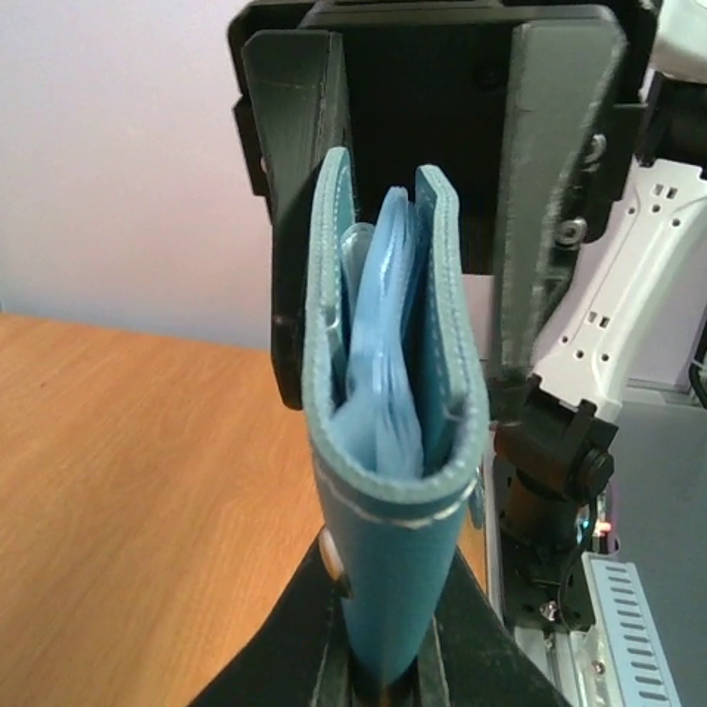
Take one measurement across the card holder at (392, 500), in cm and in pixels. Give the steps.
Physical span ≈ 1.6 cm
Edge pixels: (307, 423), (487, 397)
Span in the image = sqrt((487 - 307)^2 + (423 - 397)^2) = 182 px
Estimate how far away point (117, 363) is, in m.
0.717
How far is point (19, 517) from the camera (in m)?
0.489
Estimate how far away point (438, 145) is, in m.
0.140
